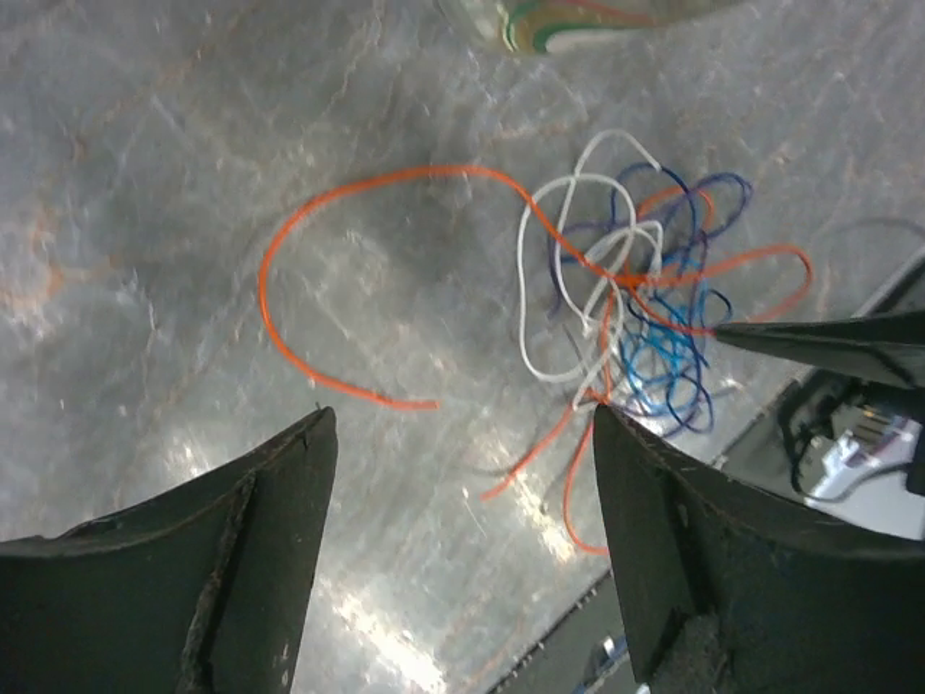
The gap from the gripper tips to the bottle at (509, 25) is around 124 millimetres.
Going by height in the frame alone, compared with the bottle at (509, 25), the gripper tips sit lower.
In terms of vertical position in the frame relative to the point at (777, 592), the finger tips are further up.
